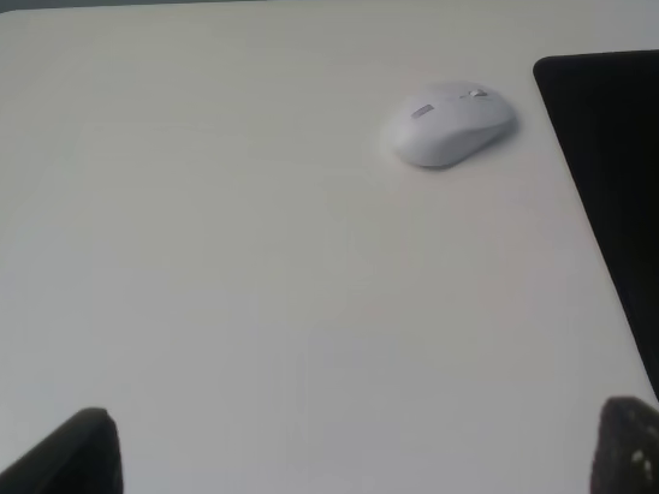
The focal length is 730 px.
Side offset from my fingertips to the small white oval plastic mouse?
right 8.6 centimeters
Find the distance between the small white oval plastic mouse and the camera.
~52.7 centimeters
